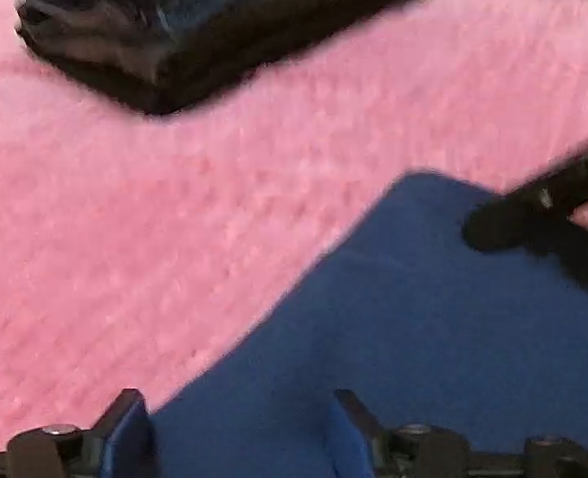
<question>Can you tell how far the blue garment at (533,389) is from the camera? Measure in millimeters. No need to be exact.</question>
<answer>179</answer>
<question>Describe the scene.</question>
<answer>A dark blue piece of fabric lies on a pink, textured surface. A shiny black object sits at the top, and a dark rod-like part reaches in from the right. Parts of what looks like a gripper show along the bottom edge.</answer>
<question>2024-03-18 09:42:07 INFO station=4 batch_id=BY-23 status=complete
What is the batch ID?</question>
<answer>The batch ID is BY-23.</answer>
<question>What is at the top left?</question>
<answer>A shiny black object, perhaps plastic-wrapped</answer>
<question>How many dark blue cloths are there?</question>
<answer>There is one dark blue cloth.</answer>
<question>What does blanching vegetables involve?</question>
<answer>Brief boiling, then cooling in ice water</answer>
